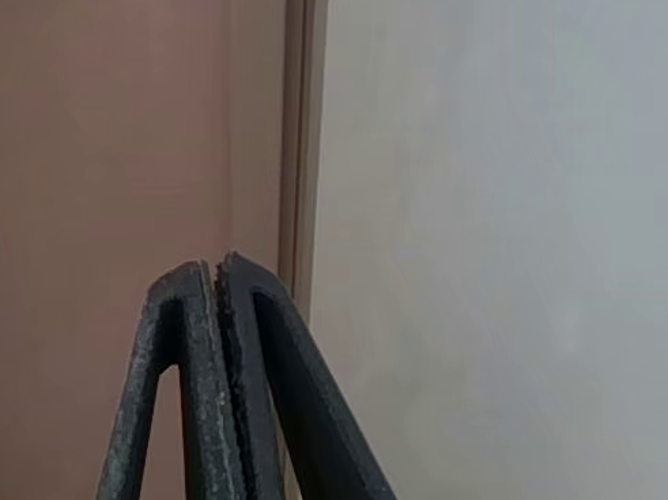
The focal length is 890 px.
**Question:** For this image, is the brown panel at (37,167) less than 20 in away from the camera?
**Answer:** No

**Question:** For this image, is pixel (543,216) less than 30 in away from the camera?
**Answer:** Yes

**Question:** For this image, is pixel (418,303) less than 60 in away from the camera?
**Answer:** Yes

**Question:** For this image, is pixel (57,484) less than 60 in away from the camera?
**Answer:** Yes

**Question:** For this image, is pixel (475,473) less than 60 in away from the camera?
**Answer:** Yes

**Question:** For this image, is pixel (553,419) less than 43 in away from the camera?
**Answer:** Yes

